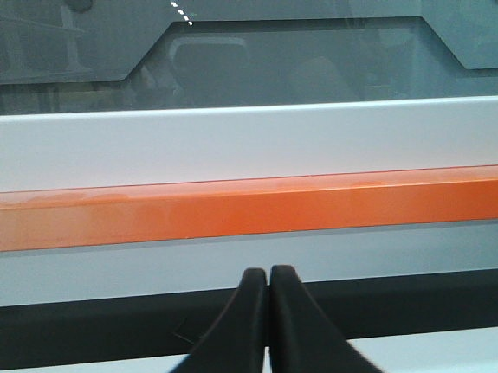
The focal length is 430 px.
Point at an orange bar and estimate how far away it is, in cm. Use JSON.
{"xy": [152, 212], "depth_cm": 20.0}
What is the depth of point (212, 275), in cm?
24.3
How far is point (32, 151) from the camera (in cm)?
20.4
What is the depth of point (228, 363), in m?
0.072
